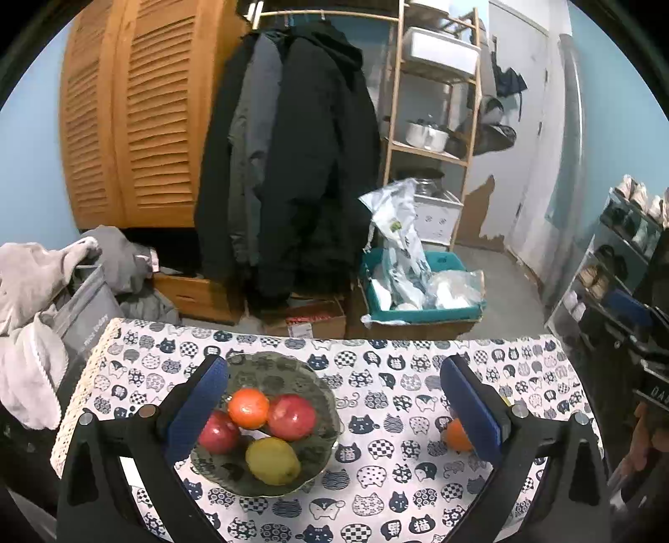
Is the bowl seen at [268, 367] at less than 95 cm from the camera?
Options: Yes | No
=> Yes
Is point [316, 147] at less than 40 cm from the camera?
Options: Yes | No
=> No
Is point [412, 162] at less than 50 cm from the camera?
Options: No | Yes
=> No
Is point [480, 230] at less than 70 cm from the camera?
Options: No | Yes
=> No
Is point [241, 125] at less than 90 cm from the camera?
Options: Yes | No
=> Yes
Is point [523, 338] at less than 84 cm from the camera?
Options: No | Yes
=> Yes
